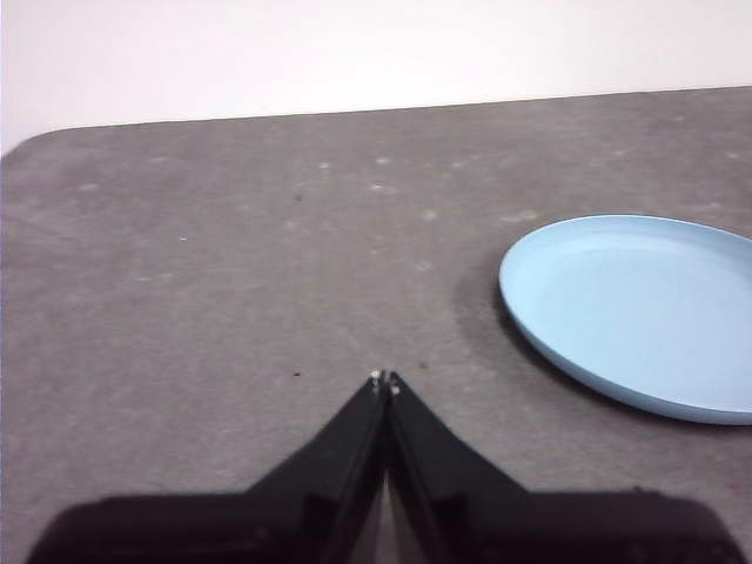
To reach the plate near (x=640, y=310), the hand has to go right.
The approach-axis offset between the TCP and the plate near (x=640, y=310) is 19.8 cm.
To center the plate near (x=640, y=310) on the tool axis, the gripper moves 16.3 cm to the right and 6.4 cm down.
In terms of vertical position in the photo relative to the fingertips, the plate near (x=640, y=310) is further up.
